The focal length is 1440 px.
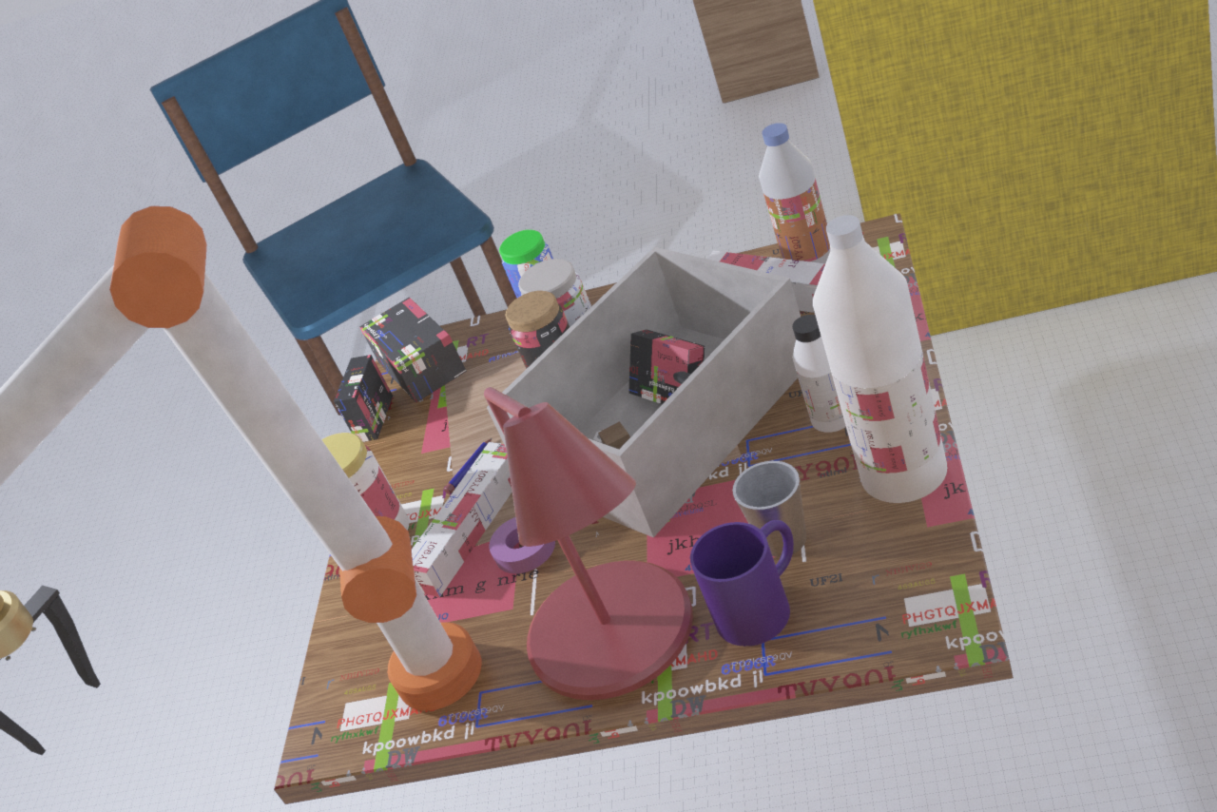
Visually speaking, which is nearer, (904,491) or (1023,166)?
(904,491)

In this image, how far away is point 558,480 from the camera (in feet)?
3.658

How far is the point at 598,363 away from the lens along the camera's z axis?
167.2 cm

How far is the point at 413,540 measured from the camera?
1.626 m

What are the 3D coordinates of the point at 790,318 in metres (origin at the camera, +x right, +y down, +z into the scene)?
(0.202, -0.097, 1.594)

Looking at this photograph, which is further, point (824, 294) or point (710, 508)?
point (710, 508)

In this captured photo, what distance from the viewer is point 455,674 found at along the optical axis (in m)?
1.405

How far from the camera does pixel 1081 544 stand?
7.658 feet

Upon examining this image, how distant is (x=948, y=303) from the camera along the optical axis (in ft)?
9.120

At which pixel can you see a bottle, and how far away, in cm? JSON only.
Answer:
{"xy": [816, 376], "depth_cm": 149.9}

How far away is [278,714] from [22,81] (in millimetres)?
3956

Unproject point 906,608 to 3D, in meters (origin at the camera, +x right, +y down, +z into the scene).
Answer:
(0.277, 0.188, 1.338)

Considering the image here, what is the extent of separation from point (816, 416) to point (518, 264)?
1.516 ft

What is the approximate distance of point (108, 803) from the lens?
256.5 centimetres

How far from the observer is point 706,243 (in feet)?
10.902

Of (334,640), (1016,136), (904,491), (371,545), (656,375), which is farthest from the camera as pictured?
(1016,136)

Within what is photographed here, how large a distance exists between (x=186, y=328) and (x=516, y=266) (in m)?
0.706

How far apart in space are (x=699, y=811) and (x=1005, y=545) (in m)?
0.678
